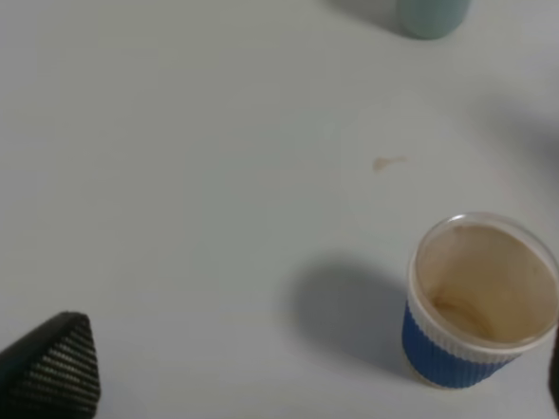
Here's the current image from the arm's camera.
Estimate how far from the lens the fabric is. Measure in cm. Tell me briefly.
I can't spot any fabric.
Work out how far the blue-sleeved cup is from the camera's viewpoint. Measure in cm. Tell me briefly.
That's 33.2 centimetres.
